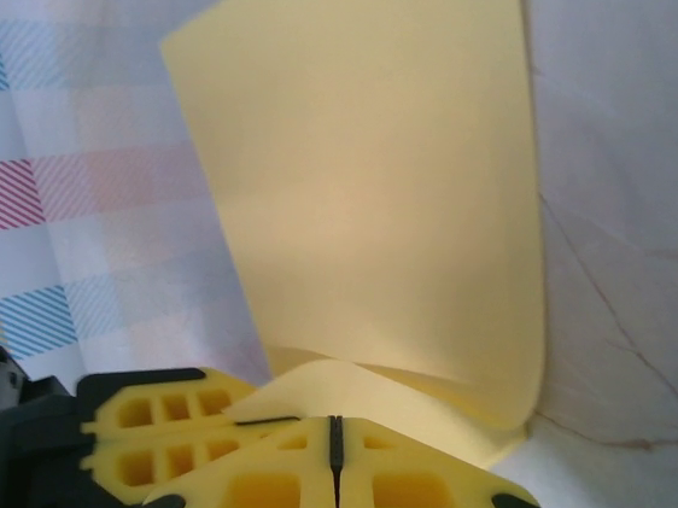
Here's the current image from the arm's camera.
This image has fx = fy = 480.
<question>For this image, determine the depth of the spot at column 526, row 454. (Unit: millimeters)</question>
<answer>The spot at column 526, row 454 sits about 91 mm away.</answer>
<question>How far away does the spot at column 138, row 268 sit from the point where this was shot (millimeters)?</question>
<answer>Somewhere near 285 mm.</answer>
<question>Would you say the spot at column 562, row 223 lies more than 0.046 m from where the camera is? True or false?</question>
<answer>true</answer>
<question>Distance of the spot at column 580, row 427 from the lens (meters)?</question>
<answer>I'd say 0.081 m.</answer>
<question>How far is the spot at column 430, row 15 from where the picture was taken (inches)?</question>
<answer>Approximately 3.4 in.</answer>
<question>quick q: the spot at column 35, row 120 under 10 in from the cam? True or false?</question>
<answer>false</answer>
